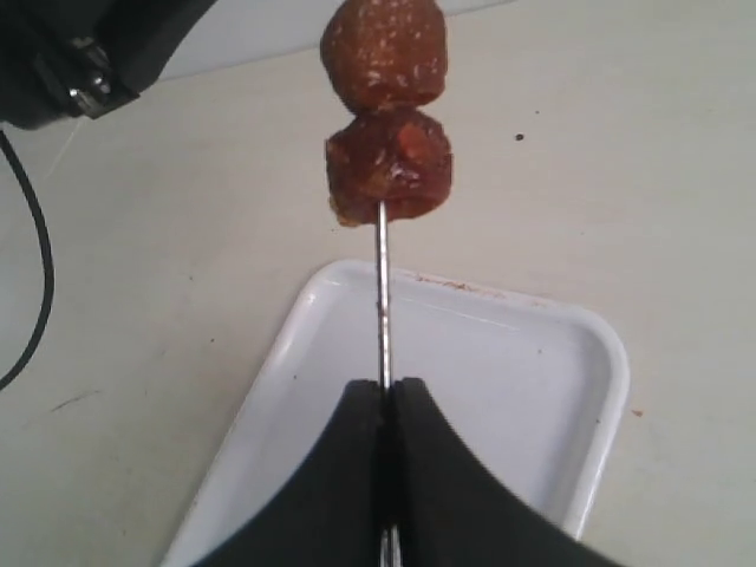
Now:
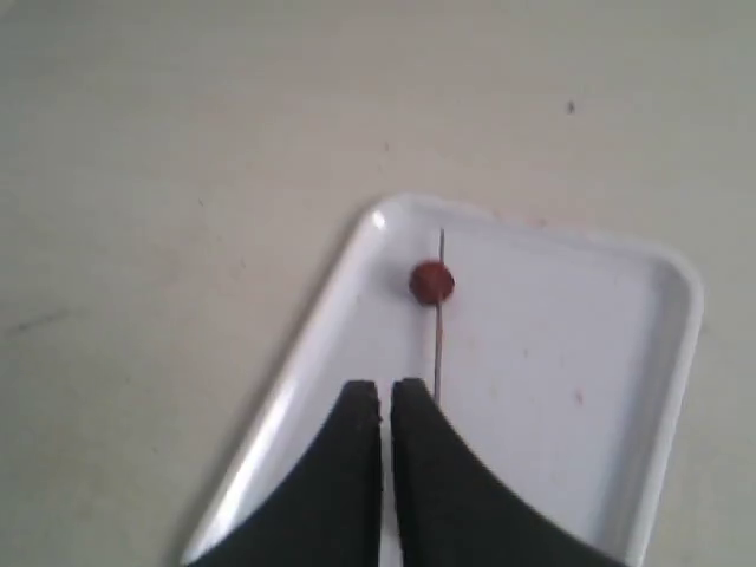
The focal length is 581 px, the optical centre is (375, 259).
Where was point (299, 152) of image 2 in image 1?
[265, 219]
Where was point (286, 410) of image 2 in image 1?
[216, 510]
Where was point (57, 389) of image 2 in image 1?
[73, 472]
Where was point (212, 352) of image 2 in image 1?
[176, 440]
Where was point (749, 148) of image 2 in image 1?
[718, 162]
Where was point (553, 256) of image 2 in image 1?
[475, 328]
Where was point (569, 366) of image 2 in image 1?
hidden
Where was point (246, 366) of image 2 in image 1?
[199, 457]
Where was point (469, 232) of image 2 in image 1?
[397, 300]
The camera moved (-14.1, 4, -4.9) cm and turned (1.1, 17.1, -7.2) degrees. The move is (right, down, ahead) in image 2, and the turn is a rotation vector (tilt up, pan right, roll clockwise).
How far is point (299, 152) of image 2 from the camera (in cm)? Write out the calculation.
In image 1: (265, 219)
Lens distortion: small
Without the rotation = (265, 219) rotated by (-1.1, -17.1, 7.2) degrees = (75, 200)
Shift in x = 75 - 299 = -224 px
Pixels from centre = 75 - 375 = -300 px
Depth = (focal length × move right - pixels from centre × move ahead) / shift = (581 × (-14.1) - (-300) × (-4.9)) / (-224) = (-8192.1 - 1470) / (-224) = -9662.1 / (-224) = 43.1 cm
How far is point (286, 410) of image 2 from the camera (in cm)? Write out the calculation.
In image 1: (216, 510)
Lens distortion: small
Without the rotation = (216, 510) rotated by (-1.1, -17.1, 7.2) degrees = (-35, 525)
Shift in x = -35 - 286 = -321 px
Pixels from centre = -35 - 375 = -410 px
Depth = (focal length × move right - pixels from centre × move ahead) / shift = (581 × (-14.1) - (-410) × (-4.9)) / (-321) = (-8192.1 - 2009) / (-321) = -10201.1 / (-321) = 31.8 cm
